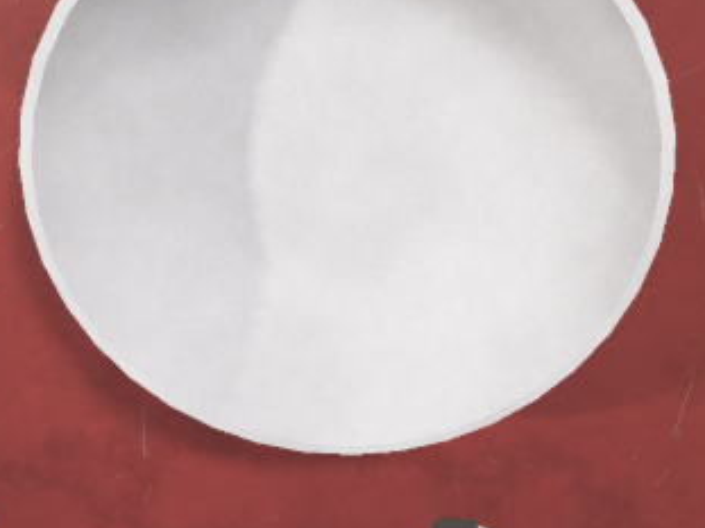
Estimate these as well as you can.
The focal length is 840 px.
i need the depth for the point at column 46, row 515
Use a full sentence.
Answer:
The distance between the camera and the point at column 46, row 515 comes out to 31.6 centimetres.
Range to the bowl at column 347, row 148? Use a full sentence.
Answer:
The camera sees the bowl at column 347, row 148 at a depth of 24.1 centimetres.
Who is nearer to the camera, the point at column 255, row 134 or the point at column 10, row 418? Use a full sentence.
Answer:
Comparing the point at column 255, row 134 with the point at column 10, row 418, the nearer to the camera is the point at column 255, row 134.
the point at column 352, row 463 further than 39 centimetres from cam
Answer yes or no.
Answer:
no
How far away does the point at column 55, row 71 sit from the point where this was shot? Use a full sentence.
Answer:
The distance between the camera and the point at column 55, row 71 comes out to 19.7 centimetres.
